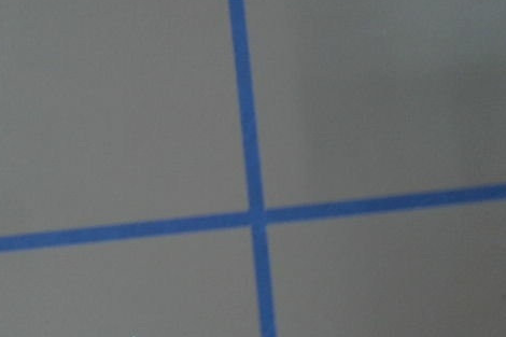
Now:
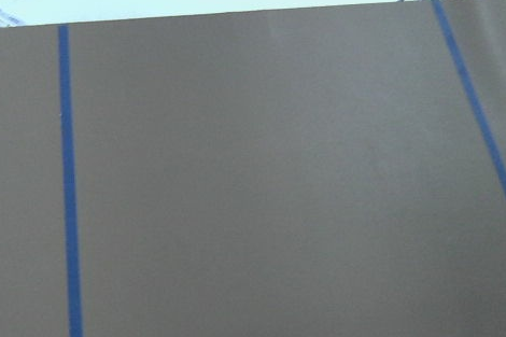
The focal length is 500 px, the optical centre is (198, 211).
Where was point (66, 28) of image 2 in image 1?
out of view
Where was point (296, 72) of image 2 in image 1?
out of view
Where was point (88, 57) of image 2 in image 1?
out of view
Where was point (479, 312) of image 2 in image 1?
out of view
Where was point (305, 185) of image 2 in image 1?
out of view
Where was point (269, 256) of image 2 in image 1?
out of view
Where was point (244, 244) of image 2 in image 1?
out of view
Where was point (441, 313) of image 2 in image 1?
out of view
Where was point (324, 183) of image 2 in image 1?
out of view
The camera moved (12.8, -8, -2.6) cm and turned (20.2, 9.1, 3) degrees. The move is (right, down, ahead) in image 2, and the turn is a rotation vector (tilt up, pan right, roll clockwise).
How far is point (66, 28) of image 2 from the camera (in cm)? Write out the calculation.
Match in image 1: out of view, so can't triangulate
Depth ≈ 48.2 cm
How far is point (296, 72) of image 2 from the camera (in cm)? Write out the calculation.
Match in image 1: out of view, so can't triangulate
Depth ≈ 50.0 cm
